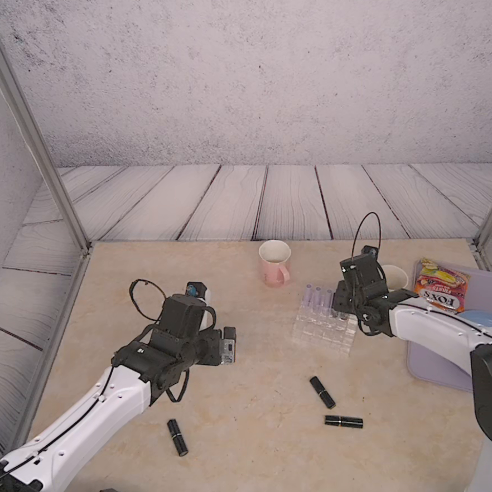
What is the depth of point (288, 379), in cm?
95.4
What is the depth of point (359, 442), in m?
0.863
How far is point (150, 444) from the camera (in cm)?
86.1
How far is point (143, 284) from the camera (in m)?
0.638
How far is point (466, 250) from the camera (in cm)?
122.4
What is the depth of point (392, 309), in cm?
67.8
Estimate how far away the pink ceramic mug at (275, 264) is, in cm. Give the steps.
Edges: (275, 239), (275, 288)
Real size ≈ 12.8 cm
Size in pixels = 288 - 239 = 49 px
Focal length ≈ 420 px
Depth = focal length · real size / size in pixels = 420 · 12.8 / 49 = 109.7 cm
